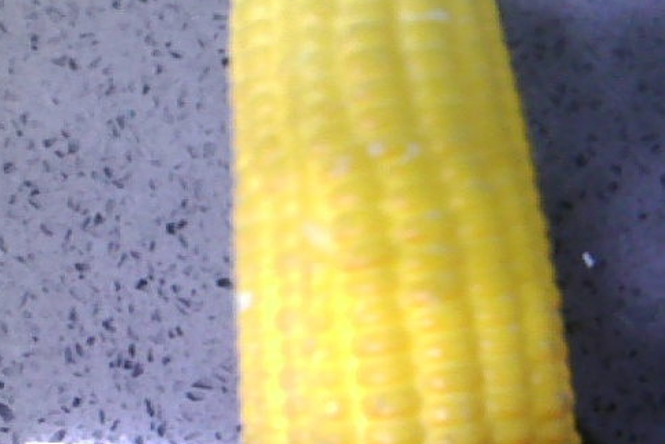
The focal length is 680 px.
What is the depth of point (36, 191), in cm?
13.3
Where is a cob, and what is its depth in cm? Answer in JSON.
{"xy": [401, 361], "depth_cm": 7.9}
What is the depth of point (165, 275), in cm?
13.2
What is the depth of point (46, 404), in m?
0.13
